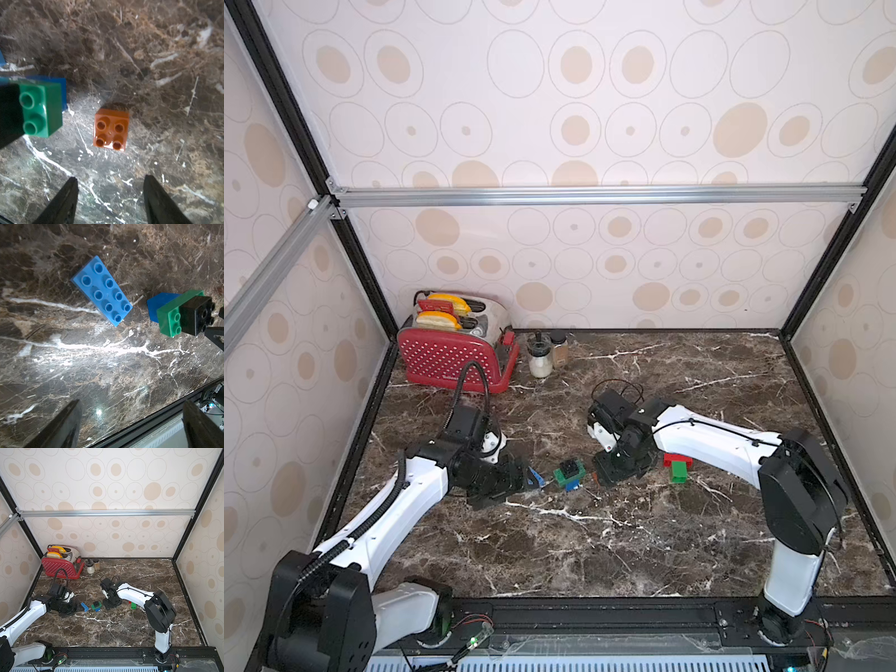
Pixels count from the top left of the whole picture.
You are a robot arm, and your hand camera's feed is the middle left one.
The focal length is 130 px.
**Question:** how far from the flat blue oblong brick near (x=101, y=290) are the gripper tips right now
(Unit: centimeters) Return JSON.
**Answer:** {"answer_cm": 10.4}

